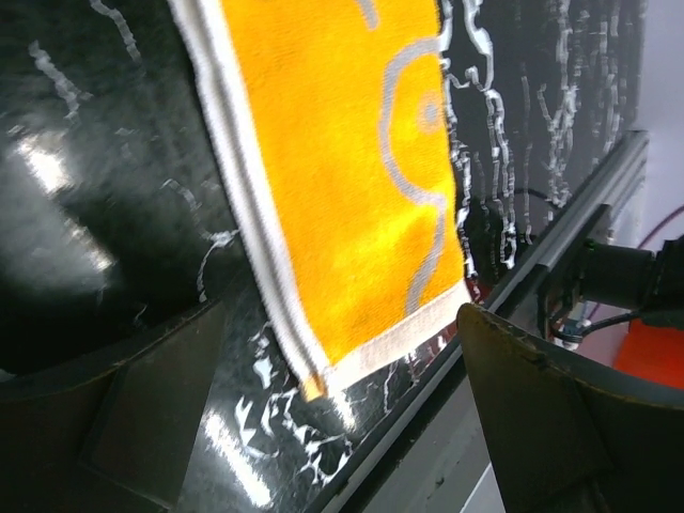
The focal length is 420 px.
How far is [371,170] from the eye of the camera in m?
0.185

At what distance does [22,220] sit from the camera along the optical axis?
10.8 cm

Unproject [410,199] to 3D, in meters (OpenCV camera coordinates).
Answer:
(0.033, -0.030, 0.205)

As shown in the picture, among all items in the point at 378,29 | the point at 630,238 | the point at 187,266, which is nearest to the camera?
the point at 187,266

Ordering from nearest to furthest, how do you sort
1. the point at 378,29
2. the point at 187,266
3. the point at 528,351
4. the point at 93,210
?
the point at 528,351 < the point at 93,210 < the point at 187,266 < the point at 378,29

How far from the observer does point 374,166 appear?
0.186 m

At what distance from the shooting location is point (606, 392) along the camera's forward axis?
72 mm

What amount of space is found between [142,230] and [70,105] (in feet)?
0.128

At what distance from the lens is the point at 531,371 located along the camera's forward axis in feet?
0.305

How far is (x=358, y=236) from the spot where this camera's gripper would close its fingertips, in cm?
4.8

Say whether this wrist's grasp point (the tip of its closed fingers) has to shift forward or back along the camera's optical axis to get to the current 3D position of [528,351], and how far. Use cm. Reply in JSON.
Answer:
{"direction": "back", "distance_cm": 5.1}

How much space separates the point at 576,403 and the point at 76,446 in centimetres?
8.8

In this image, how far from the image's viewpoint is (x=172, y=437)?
10.9cm

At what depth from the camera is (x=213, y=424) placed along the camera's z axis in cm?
16.1

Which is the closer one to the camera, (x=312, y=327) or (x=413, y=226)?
(x=312, y=327)

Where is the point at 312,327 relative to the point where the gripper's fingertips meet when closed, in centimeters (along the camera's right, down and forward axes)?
(-1.1, 0.9, 2.8)

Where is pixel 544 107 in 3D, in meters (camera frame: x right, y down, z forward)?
(0.160, -0.122, 0.329)

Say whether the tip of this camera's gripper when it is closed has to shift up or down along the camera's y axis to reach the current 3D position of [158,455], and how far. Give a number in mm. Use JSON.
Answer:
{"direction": "down", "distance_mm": 29}

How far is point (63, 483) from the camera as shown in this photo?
69 mm

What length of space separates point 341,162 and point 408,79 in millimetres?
55

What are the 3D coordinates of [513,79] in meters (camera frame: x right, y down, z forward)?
(0.117, -0.124, 0.284)

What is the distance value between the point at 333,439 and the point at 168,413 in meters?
0.129

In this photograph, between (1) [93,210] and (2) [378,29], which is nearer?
(1) [93,210]

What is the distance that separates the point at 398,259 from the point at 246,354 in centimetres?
8.7

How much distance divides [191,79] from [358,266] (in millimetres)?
101

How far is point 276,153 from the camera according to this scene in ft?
0.491

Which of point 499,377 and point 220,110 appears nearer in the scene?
point 499,377
